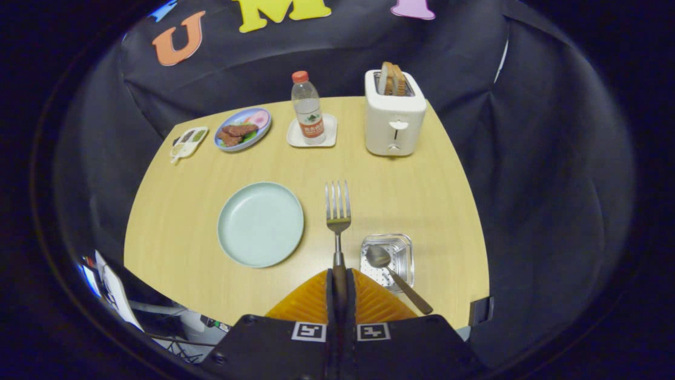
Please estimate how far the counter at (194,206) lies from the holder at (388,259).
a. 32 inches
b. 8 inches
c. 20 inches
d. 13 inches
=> c
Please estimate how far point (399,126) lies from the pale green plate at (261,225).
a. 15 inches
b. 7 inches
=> a
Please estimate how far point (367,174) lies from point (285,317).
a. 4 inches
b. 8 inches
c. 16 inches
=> c
